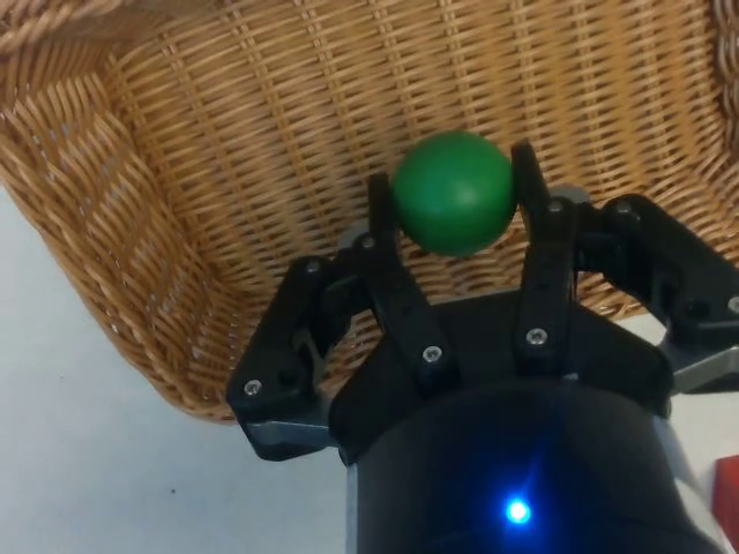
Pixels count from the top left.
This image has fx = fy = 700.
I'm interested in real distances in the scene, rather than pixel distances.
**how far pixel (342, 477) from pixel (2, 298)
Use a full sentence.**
The Euclidean distance from pixel (342, 477) to pixel (2, 298) measures 21.0 cm.

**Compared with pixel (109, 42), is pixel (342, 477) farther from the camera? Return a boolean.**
true

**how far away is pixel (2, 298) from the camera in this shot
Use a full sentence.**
Pixel (2, 298) has a depth from the camera of 34.7 cm.

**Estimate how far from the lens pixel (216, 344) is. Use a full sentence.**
Looking through the camera, pixel (216, 344) is about 31.8 cm away.

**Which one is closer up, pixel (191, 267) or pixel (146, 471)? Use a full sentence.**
Between pixel (191, 267) and pixel (146, 471), the one more in the foreground is pixel (191, 267).

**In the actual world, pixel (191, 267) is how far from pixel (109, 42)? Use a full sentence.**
The estimated distance from pixel (109, 42) to pixel (191, 267) is 9.8 cm.

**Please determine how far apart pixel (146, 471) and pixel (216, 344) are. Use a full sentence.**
distance from pixel (146, 471) to pixel (216, 344) is roughly 14.0 cm

